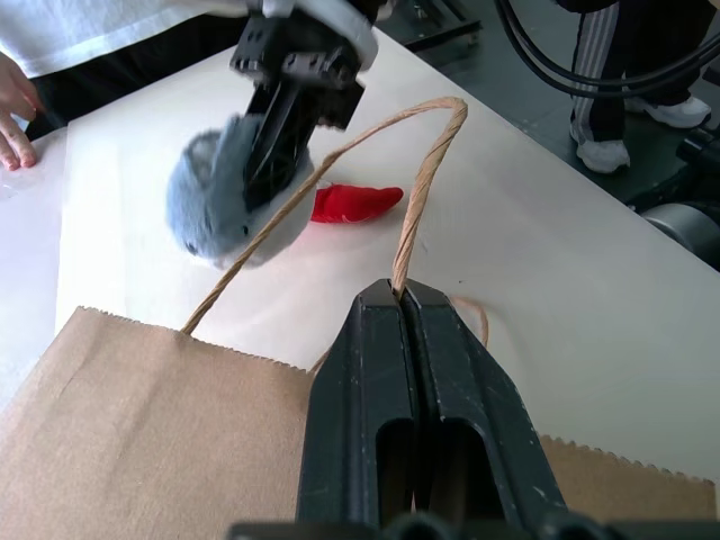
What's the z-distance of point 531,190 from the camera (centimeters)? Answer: Point 531,190 sits about 29cm away.
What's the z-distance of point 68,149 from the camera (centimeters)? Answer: Point 68,149 sits about 52cm away.
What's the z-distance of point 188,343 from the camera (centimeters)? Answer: Point 188,343 sits about 12cm away.
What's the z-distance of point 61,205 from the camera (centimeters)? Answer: Point 61,205 sits about 43cm away.
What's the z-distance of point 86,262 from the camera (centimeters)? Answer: Point 86,262 sits about 35cm away.
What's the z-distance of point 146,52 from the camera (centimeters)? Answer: Point 146,52 sits about 58cm away.
